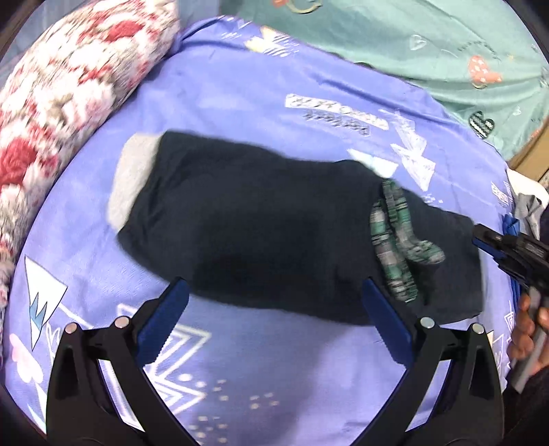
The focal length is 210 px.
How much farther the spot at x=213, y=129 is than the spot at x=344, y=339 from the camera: 8.8 centimeters.
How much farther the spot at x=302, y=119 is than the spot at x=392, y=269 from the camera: 10.6 centimeters.
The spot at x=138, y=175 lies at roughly 16.1 centimeters from the camera.
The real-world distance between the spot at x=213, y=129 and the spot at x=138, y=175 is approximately 13.2 centimeters.
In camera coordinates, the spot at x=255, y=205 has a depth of 19.9 centimeters.
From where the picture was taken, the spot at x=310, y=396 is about 13.7 centimeters away.
